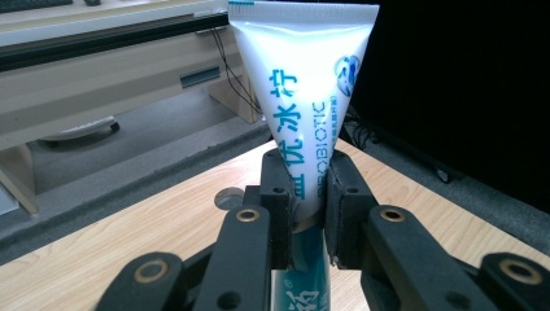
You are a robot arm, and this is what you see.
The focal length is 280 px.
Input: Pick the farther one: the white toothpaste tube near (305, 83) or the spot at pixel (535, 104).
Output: The spot at pixel (535, 104).
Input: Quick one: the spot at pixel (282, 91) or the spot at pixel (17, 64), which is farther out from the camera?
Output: The spot at pixel (17, 64).
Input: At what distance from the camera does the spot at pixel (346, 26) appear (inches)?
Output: 3.3 inches.
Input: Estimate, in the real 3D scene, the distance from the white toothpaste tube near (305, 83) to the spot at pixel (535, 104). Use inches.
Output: 47.6 inches.
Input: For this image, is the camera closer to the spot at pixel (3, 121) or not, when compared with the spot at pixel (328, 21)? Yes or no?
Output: No.
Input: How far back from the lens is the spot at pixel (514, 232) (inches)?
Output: 45.3 inches.
